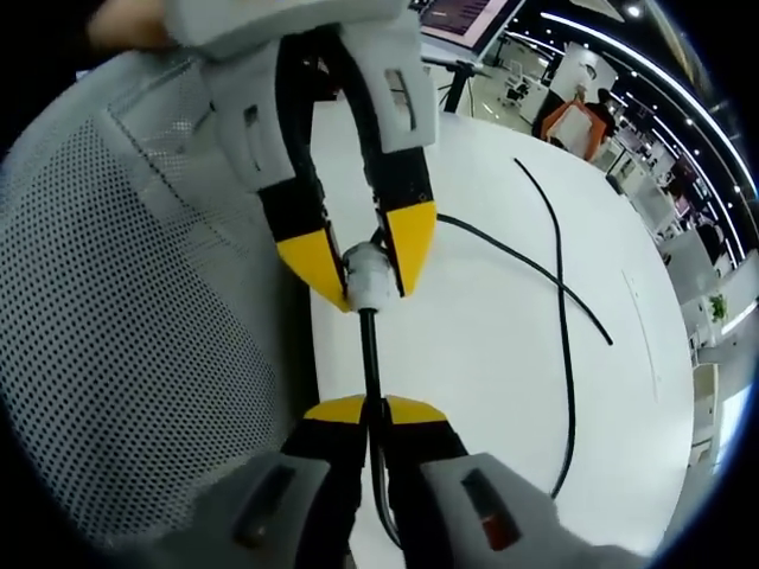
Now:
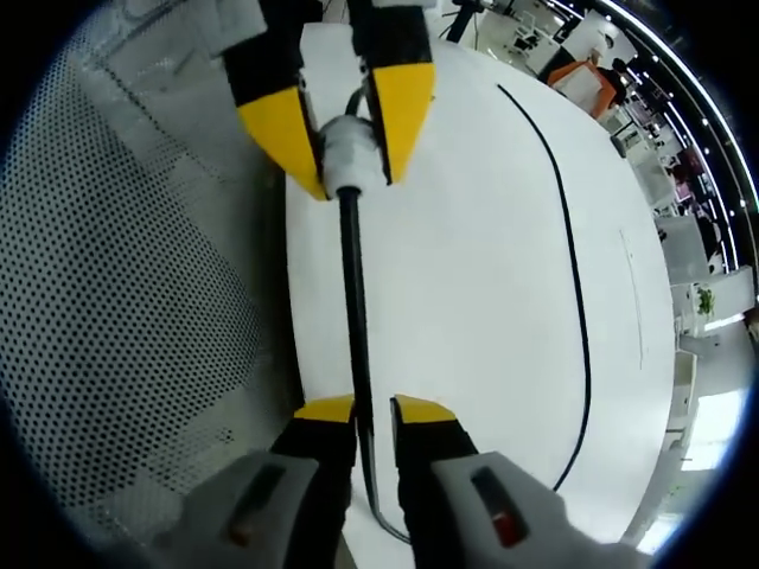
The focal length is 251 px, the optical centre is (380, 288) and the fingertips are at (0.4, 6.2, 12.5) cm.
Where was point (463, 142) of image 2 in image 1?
[468, 218]
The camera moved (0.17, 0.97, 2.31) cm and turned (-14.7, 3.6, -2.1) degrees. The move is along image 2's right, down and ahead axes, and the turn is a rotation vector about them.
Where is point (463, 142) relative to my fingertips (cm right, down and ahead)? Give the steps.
Same point in image 1: (468, 218)
Lens distortion: too large to triangulate
Estimated depth ≈ 23.1 cm
Right of the camera ≈ 9.1 cm
Down from the camera ≈ -15.9 cm
From the fingertips = (right, down, depth) - fingertips = (9.1, -15.9, 23.1) - (0.4, 6.2, 12.5) = (8.7, -22.1, 10.6) cm
Between the fingers? no
